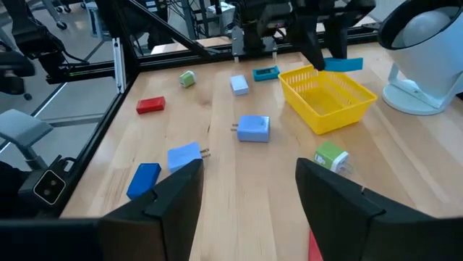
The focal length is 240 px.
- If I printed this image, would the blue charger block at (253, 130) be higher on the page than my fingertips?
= yes
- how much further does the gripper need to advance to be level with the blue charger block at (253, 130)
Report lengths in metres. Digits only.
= 0.290
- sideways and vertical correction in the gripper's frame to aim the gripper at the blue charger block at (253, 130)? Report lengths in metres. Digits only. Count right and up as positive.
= (0.029, -0.091)
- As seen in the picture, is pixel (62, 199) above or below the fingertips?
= below
